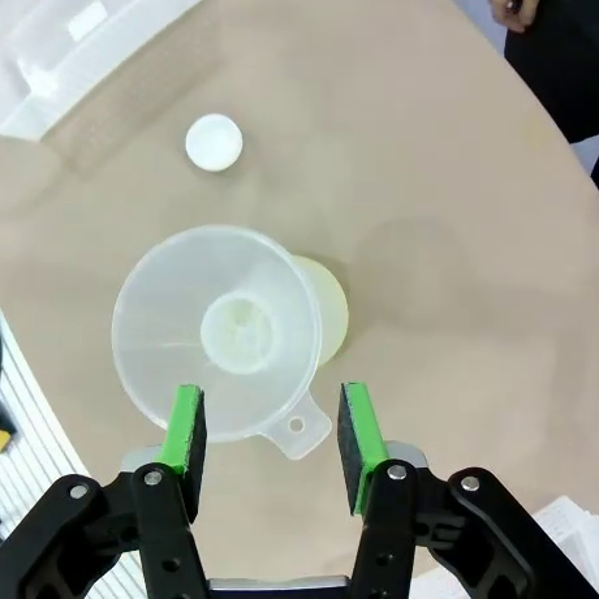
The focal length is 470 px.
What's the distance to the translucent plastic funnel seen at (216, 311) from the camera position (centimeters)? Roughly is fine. 26 cm.
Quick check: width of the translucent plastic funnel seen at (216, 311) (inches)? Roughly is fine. 4 in.
